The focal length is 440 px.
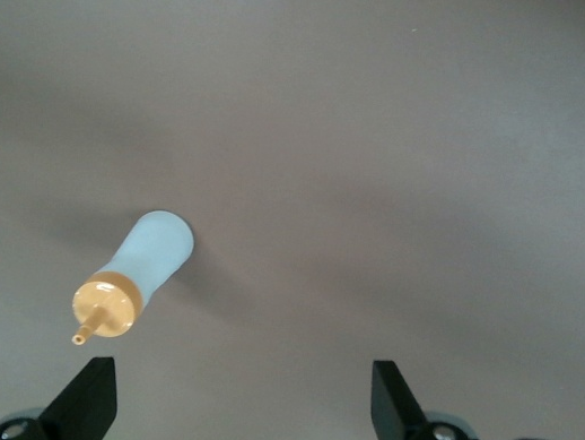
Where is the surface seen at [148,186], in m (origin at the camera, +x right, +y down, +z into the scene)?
(-0.162, -0.038, 0.485)

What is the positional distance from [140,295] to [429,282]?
0.317 meters

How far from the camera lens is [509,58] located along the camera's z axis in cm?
42.2

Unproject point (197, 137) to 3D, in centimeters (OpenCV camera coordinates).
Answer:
(-10.2, -8.8, 46.3)

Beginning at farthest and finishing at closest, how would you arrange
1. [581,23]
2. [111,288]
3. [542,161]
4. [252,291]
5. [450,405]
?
[450,405] → [252,291] → [542,161] → [581,23] → [111,288]

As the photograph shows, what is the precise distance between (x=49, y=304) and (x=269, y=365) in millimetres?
292

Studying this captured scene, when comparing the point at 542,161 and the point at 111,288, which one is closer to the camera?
the point at 111,288

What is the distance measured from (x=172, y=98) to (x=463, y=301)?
39.6 centimetres

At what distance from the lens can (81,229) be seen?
1.665 ft

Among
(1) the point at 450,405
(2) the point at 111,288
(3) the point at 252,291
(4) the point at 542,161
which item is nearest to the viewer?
(2) the point at 111,288

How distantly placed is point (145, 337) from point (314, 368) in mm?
219

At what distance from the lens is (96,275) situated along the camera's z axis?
14.36 inches

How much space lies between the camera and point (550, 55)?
420 millimetres

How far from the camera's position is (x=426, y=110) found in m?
0.442

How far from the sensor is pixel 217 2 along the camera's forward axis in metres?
0.417

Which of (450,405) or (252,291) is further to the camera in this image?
(450,405)

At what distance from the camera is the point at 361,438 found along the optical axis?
0.589 m

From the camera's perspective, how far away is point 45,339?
56.5cm

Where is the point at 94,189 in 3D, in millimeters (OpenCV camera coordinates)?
(-227, -35, 490)

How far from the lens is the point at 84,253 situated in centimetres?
51.9

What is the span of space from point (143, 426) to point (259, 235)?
338 millimetres

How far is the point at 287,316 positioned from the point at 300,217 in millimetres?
127

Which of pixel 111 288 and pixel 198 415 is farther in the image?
pixel 198 415
